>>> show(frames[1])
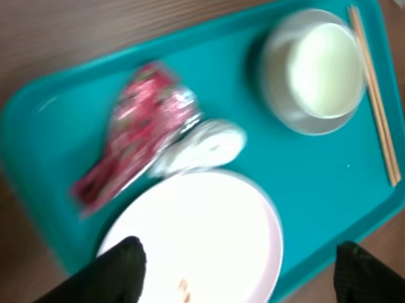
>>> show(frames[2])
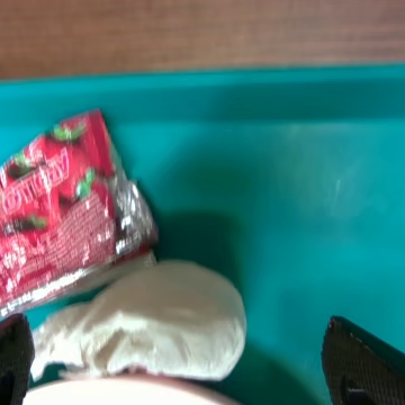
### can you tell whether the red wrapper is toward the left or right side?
left

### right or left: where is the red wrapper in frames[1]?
left

